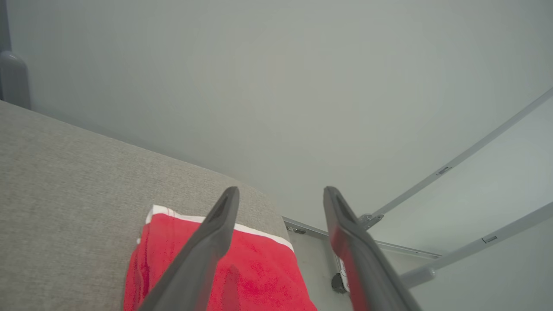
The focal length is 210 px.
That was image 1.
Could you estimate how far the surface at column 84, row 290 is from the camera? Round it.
around 13 centimetres

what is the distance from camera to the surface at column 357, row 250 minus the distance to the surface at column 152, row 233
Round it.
around -10 centimetres

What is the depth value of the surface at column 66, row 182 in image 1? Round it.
around 17 centimetres

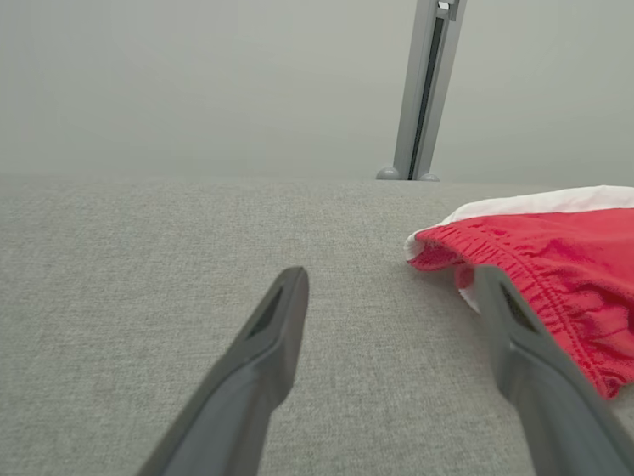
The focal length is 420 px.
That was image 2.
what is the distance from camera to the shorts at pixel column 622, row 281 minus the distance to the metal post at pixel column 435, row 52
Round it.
around -43 centimetres

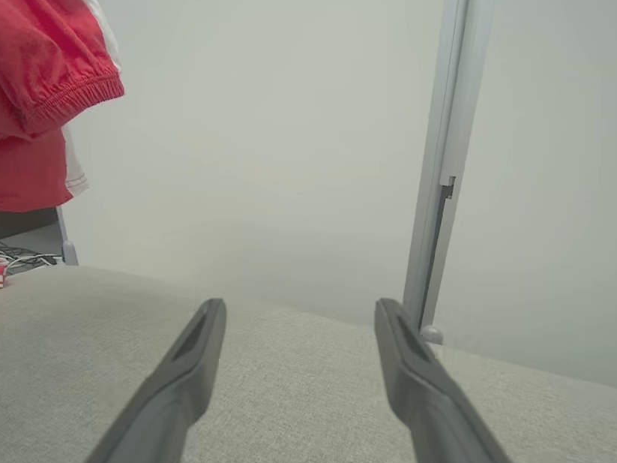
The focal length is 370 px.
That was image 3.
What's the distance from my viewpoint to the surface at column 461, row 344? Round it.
around 65 centimetres

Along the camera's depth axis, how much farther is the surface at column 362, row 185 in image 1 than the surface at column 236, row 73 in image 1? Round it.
around 22 centimetres

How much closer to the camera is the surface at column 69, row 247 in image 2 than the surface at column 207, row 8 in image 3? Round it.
45 centimetres

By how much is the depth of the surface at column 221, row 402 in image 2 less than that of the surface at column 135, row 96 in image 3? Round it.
75 centimetres

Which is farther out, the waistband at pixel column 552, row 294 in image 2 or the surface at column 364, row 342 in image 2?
the surface at column 364, row 342 in image 2

